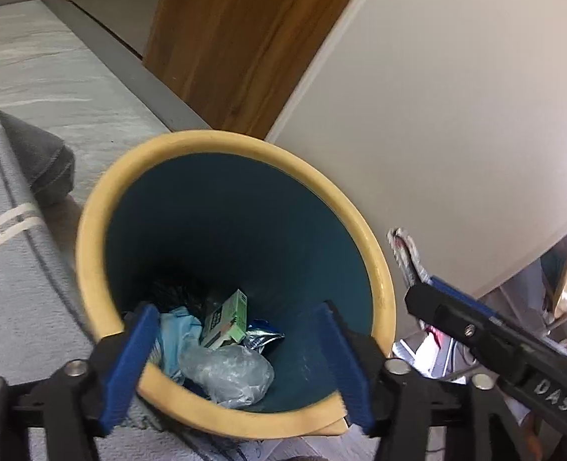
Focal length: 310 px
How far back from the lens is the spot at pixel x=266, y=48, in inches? 16 inches
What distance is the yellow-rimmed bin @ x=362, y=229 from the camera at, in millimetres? 297 millimetres
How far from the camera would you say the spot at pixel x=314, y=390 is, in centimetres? 22 centimetres
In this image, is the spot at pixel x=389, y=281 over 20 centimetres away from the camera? Yes
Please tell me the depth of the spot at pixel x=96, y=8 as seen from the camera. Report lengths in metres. 0.59 metres
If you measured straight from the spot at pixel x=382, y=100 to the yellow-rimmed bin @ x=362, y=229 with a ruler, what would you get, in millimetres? 128 millimetres
